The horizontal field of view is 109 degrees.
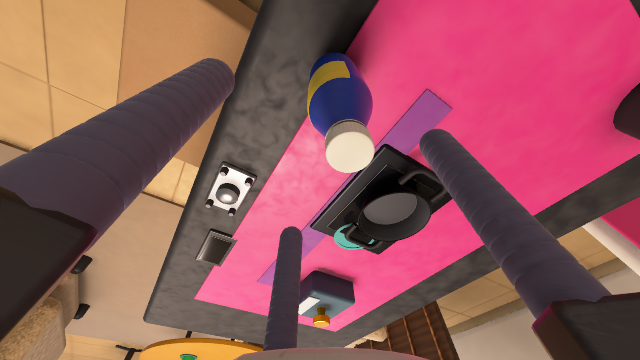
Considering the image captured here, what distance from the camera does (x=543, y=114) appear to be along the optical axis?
12.46 inches

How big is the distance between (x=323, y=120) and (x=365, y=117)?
3.2 cm

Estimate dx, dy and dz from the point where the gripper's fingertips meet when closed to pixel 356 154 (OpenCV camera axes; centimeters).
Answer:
(2.6, -0.4, 0.9)

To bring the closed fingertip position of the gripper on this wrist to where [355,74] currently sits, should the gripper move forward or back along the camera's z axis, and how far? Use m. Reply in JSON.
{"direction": "forward", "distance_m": 0.059}

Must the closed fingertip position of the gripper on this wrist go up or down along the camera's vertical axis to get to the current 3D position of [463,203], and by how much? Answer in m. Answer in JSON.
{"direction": "down", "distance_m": 0.021}

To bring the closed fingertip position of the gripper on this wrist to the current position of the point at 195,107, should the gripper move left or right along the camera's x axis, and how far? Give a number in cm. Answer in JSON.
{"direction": "left", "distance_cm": 3.6}

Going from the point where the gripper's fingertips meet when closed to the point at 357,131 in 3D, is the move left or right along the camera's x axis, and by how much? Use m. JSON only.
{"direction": "right", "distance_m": 0.025}

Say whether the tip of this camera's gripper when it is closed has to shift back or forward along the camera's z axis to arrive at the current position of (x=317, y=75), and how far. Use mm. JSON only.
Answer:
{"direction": "forward", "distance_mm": 75}

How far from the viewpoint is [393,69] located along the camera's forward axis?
279 millimetres

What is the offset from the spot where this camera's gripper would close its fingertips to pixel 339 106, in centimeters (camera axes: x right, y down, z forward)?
(1.6, -4.2, 2.9)

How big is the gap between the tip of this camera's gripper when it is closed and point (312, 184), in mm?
247

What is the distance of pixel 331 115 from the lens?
169 mm

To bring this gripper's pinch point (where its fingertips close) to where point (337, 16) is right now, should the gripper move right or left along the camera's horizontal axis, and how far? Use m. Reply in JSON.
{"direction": "right", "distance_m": 0.021}

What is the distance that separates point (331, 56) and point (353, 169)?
15.9 centimetres

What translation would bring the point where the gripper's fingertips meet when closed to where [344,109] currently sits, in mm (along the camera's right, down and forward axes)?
(20, -39, 27)

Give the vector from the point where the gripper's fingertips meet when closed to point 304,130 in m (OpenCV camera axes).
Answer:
(-0.020, -0.058, 0.186)

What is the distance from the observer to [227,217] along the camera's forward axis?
1.454 feet

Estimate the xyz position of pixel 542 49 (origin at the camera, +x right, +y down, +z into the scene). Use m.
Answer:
(0.258, -0.151, 0.268)

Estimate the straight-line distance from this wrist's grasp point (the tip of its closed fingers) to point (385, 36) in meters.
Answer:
0.203

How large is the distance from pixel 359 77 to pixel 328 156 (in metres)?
0.092
